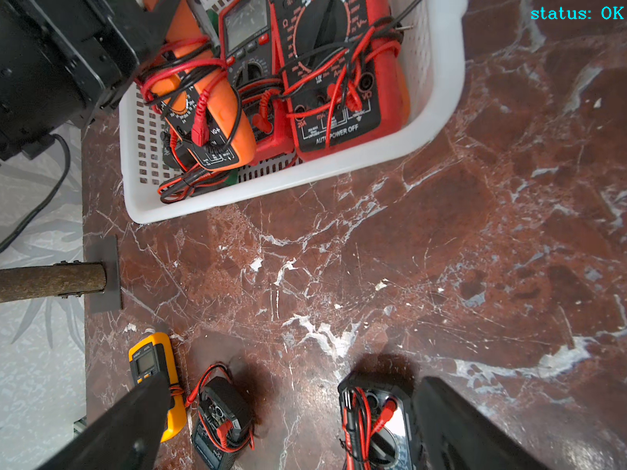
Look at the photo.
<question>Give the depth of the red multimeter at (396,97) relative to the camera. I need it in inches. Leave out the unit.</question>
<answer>7.2</answer>
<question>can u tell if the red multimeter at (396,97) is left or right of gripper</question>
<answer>right</answer>
